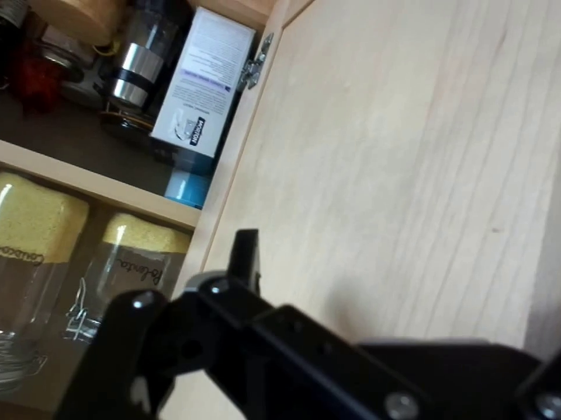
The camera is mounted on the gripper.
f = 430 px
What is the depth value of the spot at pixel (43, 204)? 0.448m
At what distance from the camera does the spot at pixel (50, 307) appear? 0.485m
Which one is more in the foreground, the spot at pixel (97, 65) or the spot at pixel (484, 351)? the spot at pixel (484, 351)
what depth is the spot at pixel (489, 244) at 0.117m
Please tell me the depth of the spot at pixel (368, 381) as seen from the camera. 0.073m
